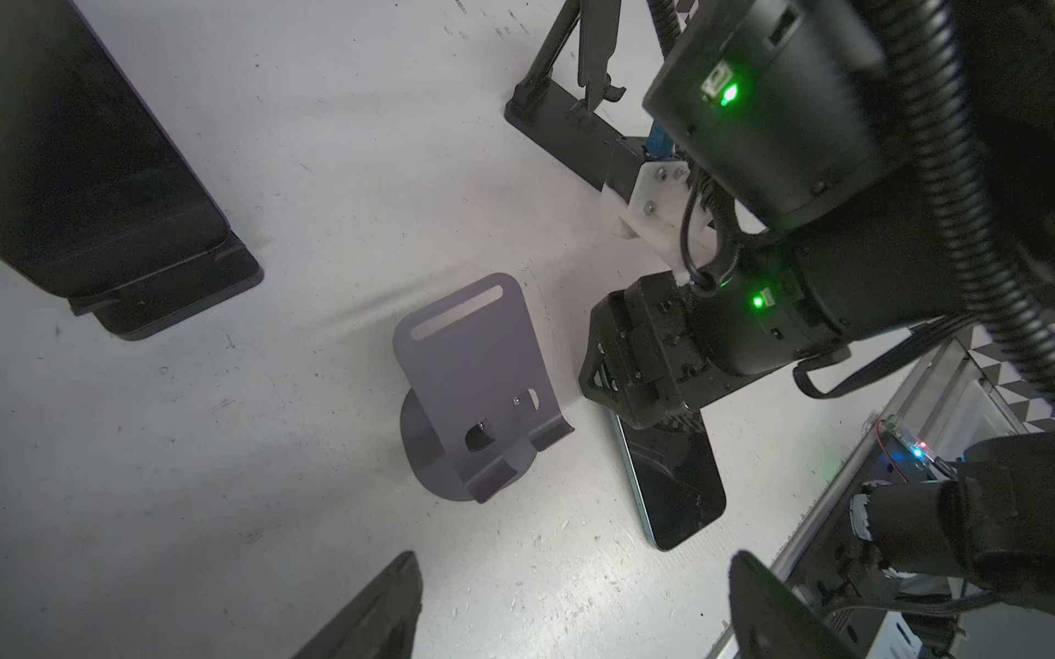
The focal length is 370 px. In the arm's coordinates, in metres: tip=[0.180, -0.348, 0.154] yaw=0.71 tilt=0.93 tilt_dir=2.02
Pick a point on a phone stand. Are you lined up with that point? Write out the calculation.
Phone stand: at (473, 388)
Spot straight below the gripper: (484, 553)
Error right in the image ≈ -0.022 m
Error up in the image ≈ 0.064 m
Image right, in the arm's axes = (cos(yaw), sin(yaw)) = (cos(0.71), sin(0.71)) = (0.758, 0.652)
Image up, in the arm's axes = (-sin(yaw), cos(yaw)) = (-0.652, 0.758)
Move = error right × image right + error up × image up = -0.022 × (0.758, 0.652) + 0.064 × (-0.652, 0.758) = (-0.058, 0.034) m
Target = tip + move = (0.180, -0.348) + (-0.058, 0.034) = (0.122, -0.314) m
Distance to move = √((-0.058)² + 0.034²) = 0.067 m
Lined up (within 0.02 m)? 0.067 ≥ 0.02, so no
